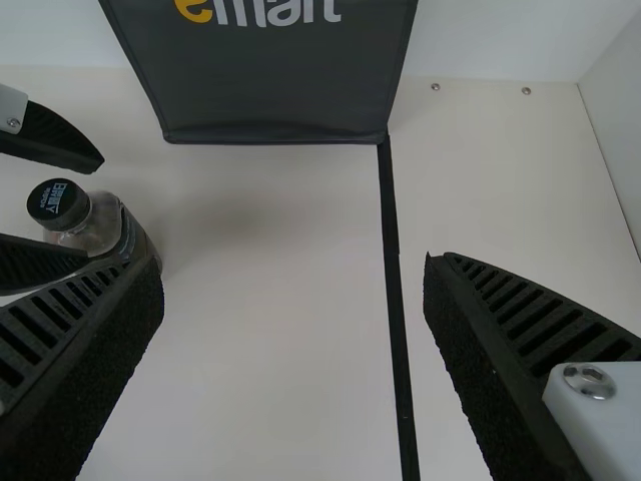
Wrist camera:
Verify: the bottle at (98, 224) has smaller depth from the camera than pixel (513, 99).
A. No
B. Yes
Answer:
B
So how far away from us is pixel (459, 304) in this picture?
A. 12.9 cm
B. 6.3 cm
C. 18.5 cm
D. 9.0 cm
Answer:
D
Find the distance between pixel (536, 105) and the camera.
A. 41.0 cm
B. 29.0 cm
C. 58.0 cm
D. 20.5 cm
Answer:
C
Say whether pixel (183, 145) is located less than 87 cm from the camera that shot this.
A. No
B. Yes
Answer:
B
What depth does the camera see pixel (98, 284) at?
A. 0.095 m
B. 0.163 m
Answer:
A
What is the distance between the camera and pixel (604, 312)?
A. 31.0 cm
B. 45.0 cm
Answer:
B
